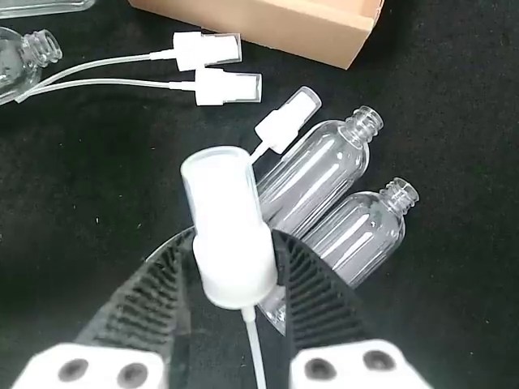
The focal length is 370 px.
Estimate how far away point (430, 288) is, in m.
0.24
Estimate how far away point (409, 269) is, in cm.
23.7
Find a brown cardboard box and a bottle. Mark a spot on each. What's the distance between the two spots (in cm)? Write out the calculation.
Brown cardboard box: at (327, 32), depth ≈ 20.2 cm
Bottle: at (327, 161), depth ≈ 21.7 cm
Difference across the image ≈ 7.0 cm
Depth difference = 21.7 − 20.2 = 1.5 cm
Distance = √(difference across the image² + depth difference²) = √(7.0² + 1.5²) = 7.2 cm
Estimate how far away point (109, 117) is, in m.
0.25
